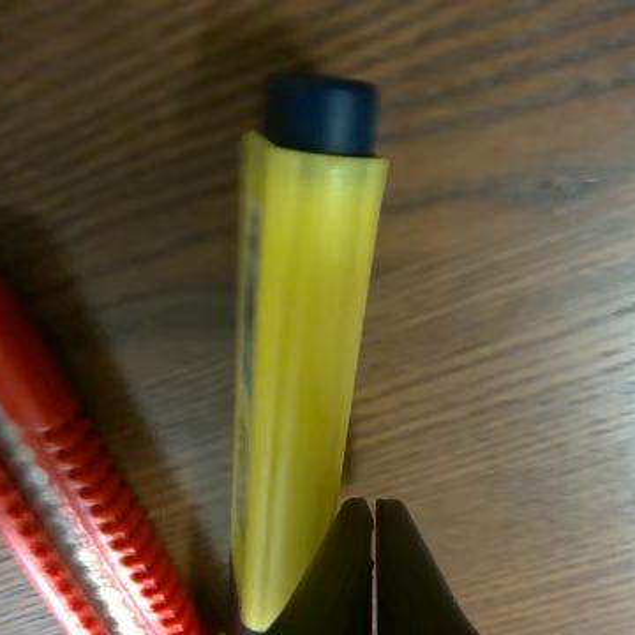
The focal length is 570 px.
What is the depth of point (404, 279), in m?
0.095
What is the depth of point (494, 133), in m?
0.086
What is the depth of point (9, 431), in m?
0.098
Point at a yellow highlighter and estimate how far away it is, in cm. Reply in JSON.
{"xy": [313, 182], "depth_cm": 7.7}
